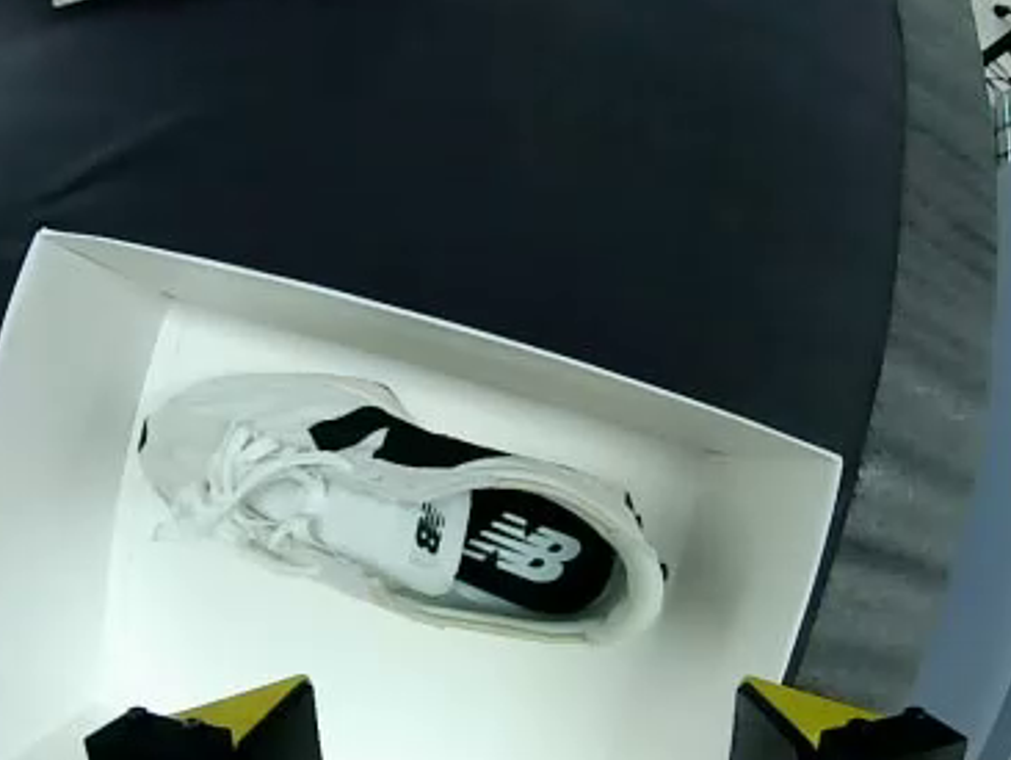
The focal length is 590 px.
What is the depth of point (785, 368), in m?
0.355
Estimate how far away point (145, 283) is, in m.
0.277
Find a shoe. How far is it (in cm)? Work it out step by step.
Position in the image: (307, 473)
Endpoints: (373, 597), (432, 431)
Size in the image = √((432 − 373)² + (597 − 431)²) = 176 px
Real size ≈ 8.4 cm
Depth = focal length × real size ÷ size in the image = 590 × 8.4 ÷ 176 = 28.2 cm
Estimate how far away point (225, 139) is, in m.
0.323
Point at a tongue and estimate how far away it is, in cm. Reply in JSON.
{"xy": [407, 543], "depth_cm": 25.8}
